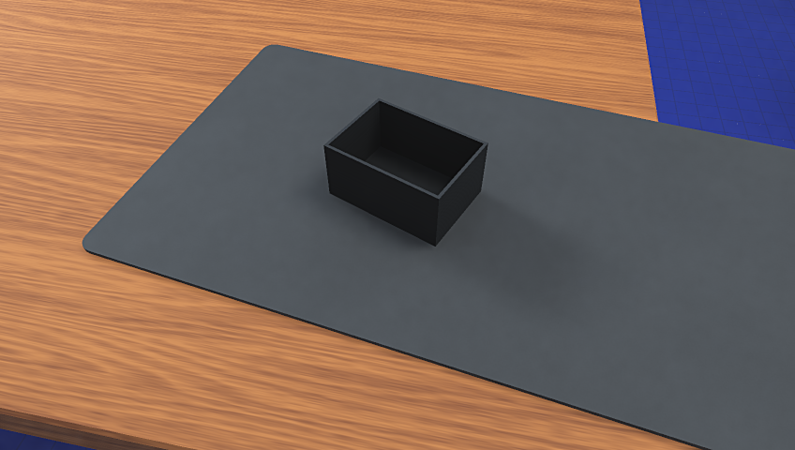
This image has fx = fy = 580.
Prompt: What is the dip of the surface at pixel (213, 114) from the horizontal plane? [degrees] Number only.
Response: 0

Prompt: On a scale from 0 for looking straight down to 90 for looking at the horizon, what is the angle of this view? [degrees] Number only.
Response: 42

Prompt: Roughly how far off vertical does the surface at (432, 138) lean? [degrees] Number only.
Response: 0

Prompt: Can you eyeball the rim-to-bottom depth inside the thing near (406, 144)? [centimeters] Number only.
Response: 3.7

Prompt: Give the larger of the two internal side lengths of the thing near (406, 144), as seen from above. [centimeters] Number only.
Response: 7.3

